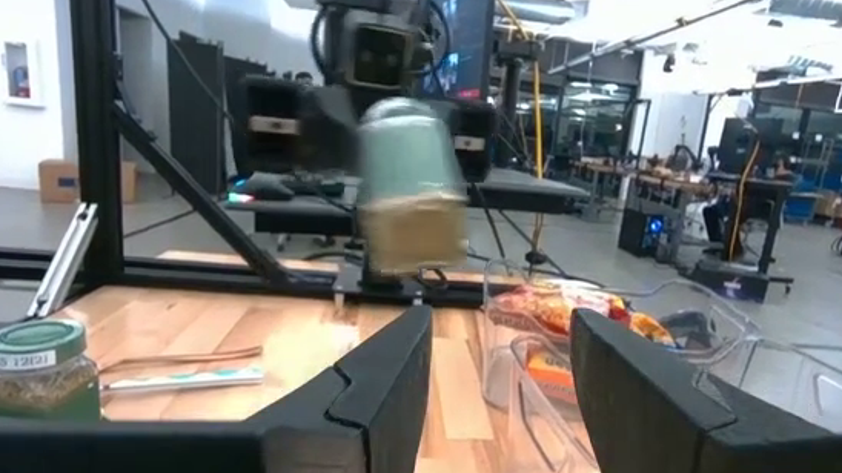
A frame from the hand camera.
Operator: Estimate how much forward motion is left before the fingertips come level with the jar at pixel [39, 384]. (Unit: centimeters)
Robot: 13.5 centimeters
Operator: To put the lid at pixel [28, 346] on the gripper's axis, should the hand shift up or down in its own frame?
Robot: down
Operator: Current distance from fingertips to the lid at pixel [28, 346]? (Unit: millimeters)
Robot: 307 millimeters
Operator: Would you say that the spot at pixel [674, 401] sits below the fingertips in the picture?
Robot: yes
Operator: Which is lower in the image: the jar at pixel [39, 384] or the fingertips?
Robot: the jar at pixel [39, 384]
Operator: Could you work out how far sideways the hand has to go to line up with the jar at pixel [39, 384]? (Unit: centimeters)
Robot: 24.8 centimeters left
